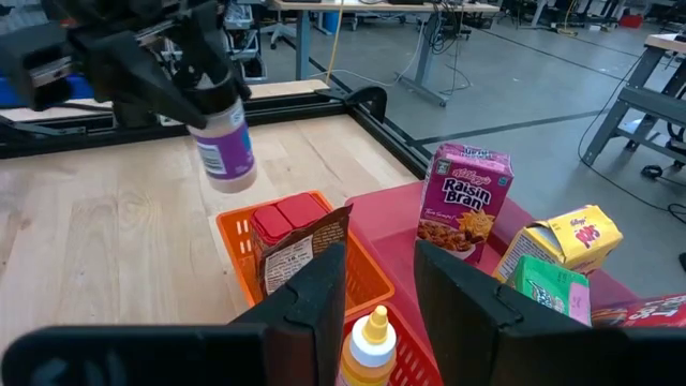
Prompt: Can you tell how far pixel column 266, row 213 is from the camera?
Options: 21.5 inches | 12.0 inches | 38.6 inches | 6.7 inches
Response: 12.0 inches

Prompt: Depth reading at pixel column 390, row 357?
Options: 8.1 inches | 4.1 inches | 15.8 inches
Response: 8.1 inches

Prompt: Which one is closer to the lens, pixel column 79, row 356 or pixel column 576, row 110, in this image?
Options: pixel column 79, row 356 | pixel column 576, row 110
Response: pixel column 79, row 356

Prompt: Measure the straight-line distance from pixel column 567, row 40 to pixel column 576, row 110.
Options: 28.3 inches | 108.7 inches | 55.4 inches
Response: 108.7 inches

Prompt: Give the depth of pixel column 666, row 254 relative to the camera.
Options: 38.4 inches | 67.2 inches
Response: 67.2 inches

Prompt: depth from camera for pixel column 567, row 40
Options: 201.1 inches | 416.4 inches
Response: 201.1 inches

Prompt: how far away is pixel column 145, row 255 from the camera in this shot
Options: 23.4 inches | 14.1 inches | 38.8 inches
Response: 14.1 inches

